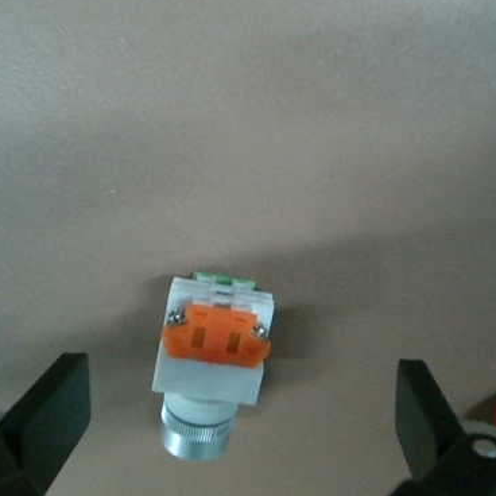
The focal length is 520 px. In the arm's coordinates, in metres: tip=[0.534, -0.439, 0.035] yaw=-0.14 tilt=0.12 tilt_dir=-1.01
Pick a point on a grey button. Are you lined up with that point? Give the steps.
Grey button: pixel (214, 359)
Spot straight below the gripper: (243, 373)
Error right in the image ≈ -0.009 m
Error up in the image ≈ 0.006 m
Image right, in the arm's axes = (cos(yaw), sin(yaw)) = (cos(-0.14), sin(-0.14)) = (0.990, -0.140)
Image up, in the arm's axes = (-sin(yaw), cos(yaw)) = (0.140, 0.990)
Move = error right * image right + error up * image up = -0.009 * (0.990, -0.140) + 0.006 * (0.140, 0.990) = (-0.008, 0.007) m
New position = tip + move = (0.534, -0.439) + (-0.008, 0.007) = (0.526, -0.432) m
Distance to move = sqrt((-0.008)^2 + 0.007^2) = 0.011 m
Lined up (within 0.02 m)? 0.011 < 0.02, so yes
